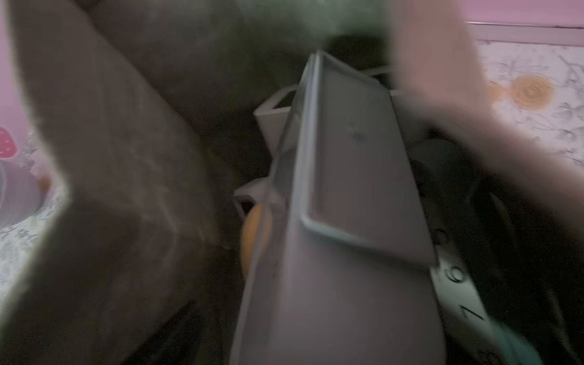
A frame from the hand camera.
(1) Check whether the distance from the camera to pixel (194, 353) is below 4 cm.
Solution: No.
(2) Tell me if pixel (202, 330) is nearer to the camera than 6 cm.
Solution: No.
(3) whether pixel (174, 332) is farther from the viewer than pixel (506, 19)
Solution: No.
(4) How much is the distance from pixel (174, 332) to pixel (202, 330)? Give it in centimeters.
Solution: 6.0 cm.
